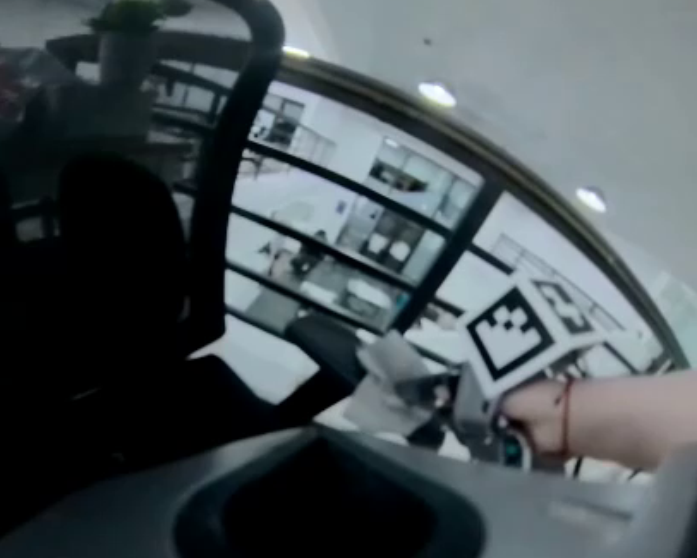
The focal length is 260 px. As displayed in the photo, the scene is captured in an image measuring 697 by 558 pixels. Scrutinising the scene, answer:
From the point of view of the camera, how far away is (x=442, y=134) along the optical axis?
52.7 cm

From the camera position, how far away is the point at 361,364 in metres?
0.32

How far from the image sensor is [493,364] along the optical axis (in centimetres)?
16.7

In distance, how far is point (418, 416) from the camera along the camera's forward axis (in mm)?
261

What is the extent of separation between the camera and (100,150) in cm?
17.2

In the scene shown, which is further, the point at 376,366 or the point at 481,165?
the point at 481,165

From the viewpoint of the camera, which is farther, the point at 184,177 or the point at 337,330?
the point at 337,330

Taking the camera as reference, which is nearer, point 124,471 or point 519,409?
point 519,409

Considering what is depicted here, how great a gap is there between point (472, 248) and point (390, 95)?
0.42 m

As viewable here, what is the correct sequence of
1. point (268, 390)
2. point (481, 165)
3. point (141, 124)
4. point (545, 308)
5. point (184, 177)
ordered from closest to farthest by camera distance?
point (545, 308) → point (141, 124) → point (184, 177) → point (481, 165) → point (268, 390)

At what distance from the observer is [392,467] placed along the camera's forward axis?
67 millimetres

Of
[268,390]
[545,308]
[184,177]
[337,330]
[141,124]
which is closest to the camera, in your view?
[545,308]

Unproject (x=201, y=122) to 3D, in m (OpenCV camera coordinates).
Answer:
(-0.164, -0.187, 0.253)

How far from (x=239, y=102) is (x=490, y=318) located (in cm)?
35.8

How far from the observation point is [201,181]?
27.8 cm

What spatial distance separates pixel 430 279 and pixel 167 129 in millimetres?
642

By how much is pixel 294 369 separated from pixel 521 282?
85.2cm

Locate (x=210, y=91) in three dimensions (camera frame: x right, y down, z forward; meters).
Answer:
(-0.153, -0.223, 0.245)

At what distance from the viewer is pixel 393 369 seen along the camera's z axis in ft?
0.95

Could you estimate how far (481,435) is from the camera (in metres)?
0.17

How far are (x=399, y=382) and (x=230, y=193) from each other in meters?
0.31

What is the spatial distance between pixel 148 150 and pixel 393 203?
1.740 ft

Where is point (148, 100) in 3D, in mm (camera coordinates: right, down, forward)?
(-195, -190, 194)
